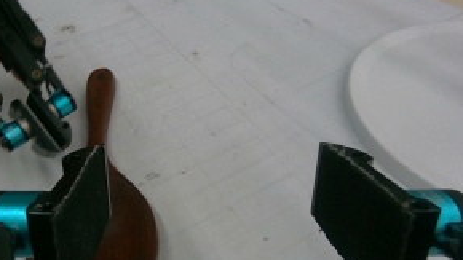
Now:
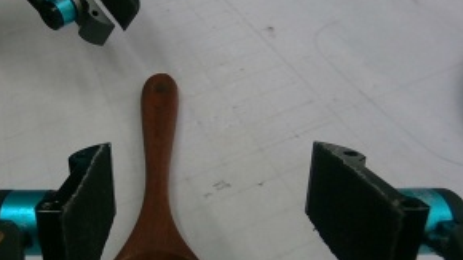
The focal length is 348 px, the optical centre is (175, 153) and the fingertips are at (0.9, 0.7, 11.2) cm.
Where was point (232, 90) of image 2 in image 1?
[162, 103]
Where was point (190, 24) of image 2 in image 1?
[130, 54]
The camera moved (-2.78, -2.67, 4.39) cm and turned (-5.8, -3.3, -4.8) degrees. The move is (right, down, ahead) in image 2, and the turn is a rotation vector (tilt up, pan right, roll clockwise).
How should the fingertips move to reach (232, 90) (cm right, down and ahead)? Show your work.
Match in image 1: (162, 103)
Lens distortion: small
With the camera's turn undone = (162, 103) rotated by (5.8, 3.3, 4.8) degrees = (188, 66)
Parallax in x = 188 - 232 = -44 px
Pixels from centre = 188 - 175 = 13 px
Depth = (focal length · move right - pixels from centre · move ahead) / parallax = (348 · (-2.78) - 13 · 4.39) / (-44) = (-967.44 - 57.07) / (-44) = -1024.51 / (-44) = 23.3 cm
Right of the camera = (x - centre x) · depth / focal length = (232 - 175) · 23.3 / 348 = 3.8 cm
Down from the camera = (y - centre y) · depth / focal length = (90 - 153) · 23.3 / 348 = -4.2 cm
Offset = (right, down, depth) - fingertips = (3.8, -4.2, 23.3) - (0.9, 0.7, 11.2) = (2.9, -4.9, 12.1) cm
Is that point where the fingertips would close? no
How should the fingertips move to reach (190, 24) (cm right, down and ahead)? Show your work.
Match in image 1: (130, 54)
Lens distortion: small
With the camera's turn undone = (130, 54) rotated by (5.8, 3.3, 4.8) degrees = (159, 13)
Parallax in x = 159 - 190 = -31 px
Pixels from centre = 159 - 175 = -16 px
Depth = (focal length · move right - pixels from centre · move ahead) / parallax = (348 · (-2.78) - (-16) · 4.39) / (-31) = (-967.44 - (-70.24)) / (-31) = -897.2 / (-31) = 28.9 cm
Right of the camera = (x - centre x) · depth / focal length = (190 - 175) · 28.9 / 348 = 1.2 cm
Down from the camera = (y - centre y) · depth / focal length = (24 - 153) · 28.9 / 348 = -10.7 cm
Offset = (right, down, depth) - fingertips = (1.2, -10.7, 28.9) - (0.9, 0.7, 11.2) = (0.3, -11.4, 17.7) cm
Is that point where the fingertips would close? no
